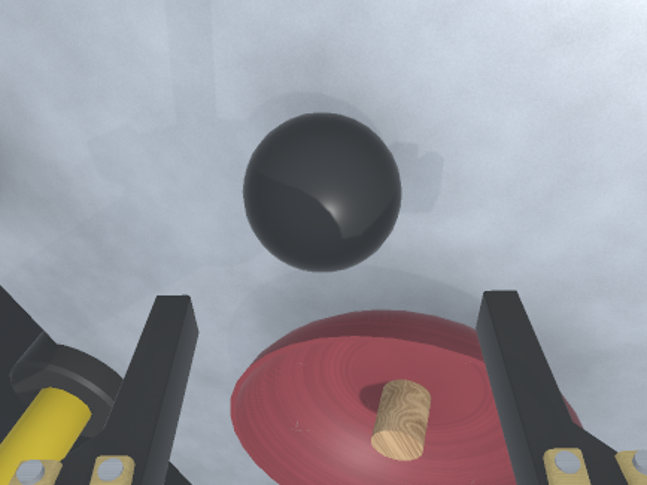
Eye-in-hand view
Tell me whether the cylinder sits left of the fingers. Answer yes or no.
no
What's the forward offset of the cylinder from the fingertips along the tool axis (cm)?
7.1 cm
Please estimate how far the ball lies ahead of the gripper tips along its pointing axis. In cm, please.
5.4 cm
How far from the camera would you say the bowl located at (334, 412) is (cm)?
35.6 cm
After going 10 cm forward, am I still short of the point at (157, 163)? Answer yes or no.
yes
